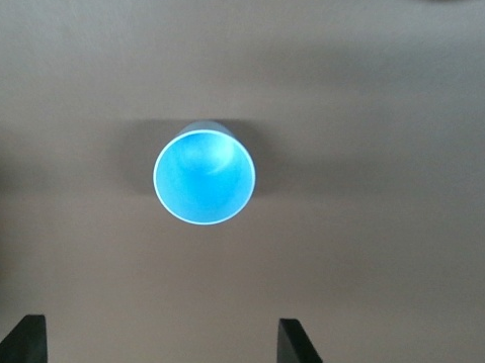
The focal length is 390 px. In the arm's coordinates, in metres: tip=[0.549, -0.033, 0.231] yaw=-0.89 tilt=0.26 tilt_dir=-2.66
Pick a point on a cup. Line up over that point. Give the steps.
Cup: at (206, 172)
Going straight down, the gripper lands at: (188, 179)
Error right in the image: about 0.017 m
Error up in the image: about 0.002 m
Image right, in the arm's axes = (cos(yaw), sin(yaw)) = (cos(-0.89), sin(-0.89)) = (0.629, -0.777)
Image up, in the arm's axes = (-sin(yaw), cos(yaw)) = (0.777, 0.629)
Move = error right * image right + error up * image up = 0.017 * (0.629, -0.777) + 0.002 * (0.777, 0.629) = (0.012, -0.012) m
New position = tip + move = (0.549, -0.033) + (0.012, -0.012) = (0.561, -0.045) m
Distance to move = sqrt(0.012^2 + (-0.012)^2) = 0.017 m
Lined up before the move (within 0.02 m)? 0.017 < 0.02, so yes
